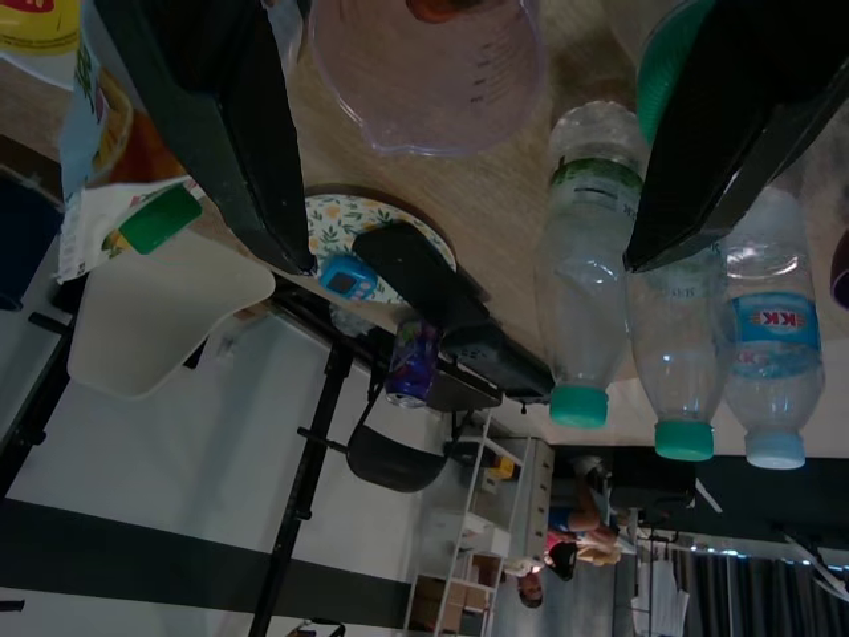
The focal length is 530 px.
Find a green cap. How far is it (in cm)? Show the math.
Location: (579, 408)
Edge pixels: (551, 404), (606, 410)
Size in the image = sqrt((606 - 551)^2 + (410 - 404)^2) = 55 px
Physical size ≈ 2.9 cm
Distance = focal length * physical size / size in the image = 530 * 2.9 / 55 = 27.9 cm
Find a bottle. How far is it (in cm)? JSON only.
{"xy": [597, 146], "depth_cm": 32.7}
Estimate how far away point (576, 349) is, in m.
0.28
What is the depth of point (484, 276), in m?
0.57
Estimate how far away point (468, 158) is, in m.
0.41
